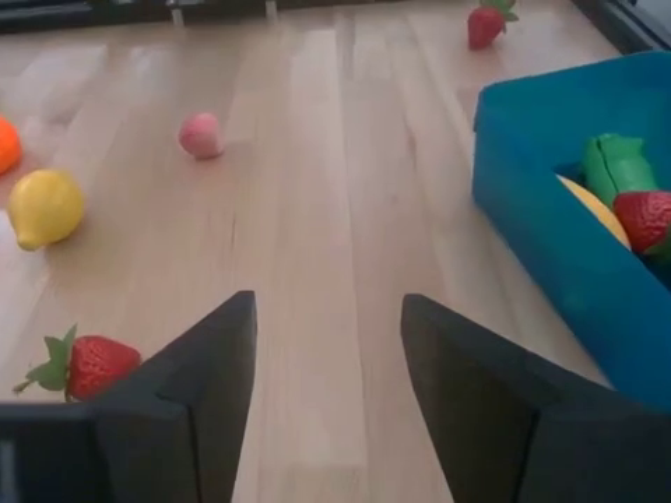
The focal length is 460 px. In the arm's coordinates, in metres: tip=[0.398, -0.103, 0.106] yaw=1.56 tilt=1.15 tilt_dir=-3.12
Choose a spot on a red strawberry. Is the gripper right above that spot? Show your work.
Red strawberry: at (650, 210)
Going straight down, the gripper lands at: (330, 488)
Error right in the picture ≈ 0.159 m
Error up in the picture ≈ 0.102 m
Picture right, in the arm's axes = (cos(yaw), sin(yaw)) = (cos(1.56), sin(1.56)) = (0.011, 1.000)
Picture up, in the arm's axes = (-sin(yaw), cos(yaw)) = (-1.000, 0.011)
Move = error right × picture right + error up × picture up = 0.159 × (0.011, 1.000) + 0.102 × (-1.000, 0.011) = (-0.100, 0.160) m
Goal = tip + move = (0.398, -0.103) + (-0.100, 0.160) = (0.298, 0.057) m
Length of the move = √((-0.100)² + 0.160²) = 0.189 m
Lined up (within 0.02 m)? 0.189 ≥ 0.02, so no
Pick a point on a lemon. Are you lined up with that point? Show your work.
Lemon: at (44, 208)
Going straight down, the gripper lands at: (330, 488)
Error right in the picture ≈ -0.166 m
Error up in the picture ≈ 0.151 m
Picture right, in the arm's axes = (cos(yaw), sin(yaw)) = (cos(1.56), sin(1.56)) = (0.011, 1.000)
Picture up, in the arm's axes = (-sin(yaw), cos(yaw)) = (-1.000, 0.011)
Move = error right × picture right + error up × picture up = -0.166 × (0.011, 1.000) + 0.151 × (-1.000, 0.011) = (-0.153, -0.164) m
Goal = tip + move = (0.398, -0.103) + (-0.153, -0.164) = (0.245, -0.267) m
Length of the move = √((-0.153)² + (-0.164)²) = 0.224 m
Lined up (within 0.02 m)? 0.224 ≥ 0.02, so no
